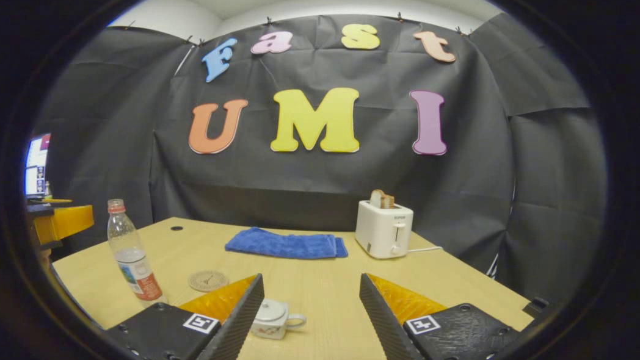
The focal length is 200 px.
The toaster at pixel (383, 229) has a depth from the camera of 0.523 metres.
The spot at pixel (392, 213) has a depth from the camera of 0.524 metres.
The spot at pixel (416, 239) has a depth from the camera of 0.702 metres.
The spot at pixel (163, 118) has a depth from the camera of 0.783 metres.
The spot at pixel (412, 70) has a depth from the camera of 0.716 metres.
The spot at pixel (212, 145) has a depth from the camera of 0.824 metres.
